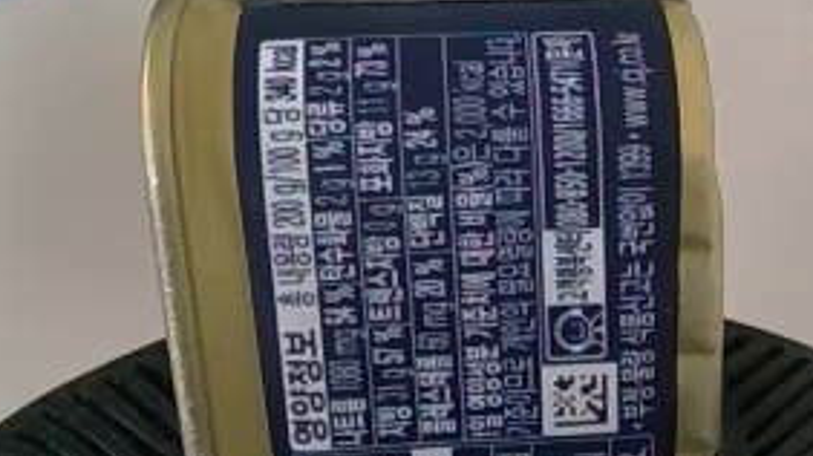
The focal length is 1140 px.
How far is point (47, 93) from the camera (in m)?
0.429
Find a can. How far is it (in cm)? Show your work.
Position in the image: (433, 209)
Endpoints: (186, 430), (719, 367)
Span in the image = √((719 − 186)² + (430 − 367)²) = 537 px
Real span ≈ 4.6 cm
Depth = focal length × real span ÷ span in the image = 1140 × 4.6 ÷ 537 = 9.8 cm
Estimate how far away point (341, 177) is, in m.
0.091
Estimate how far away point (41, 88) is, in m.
0.432
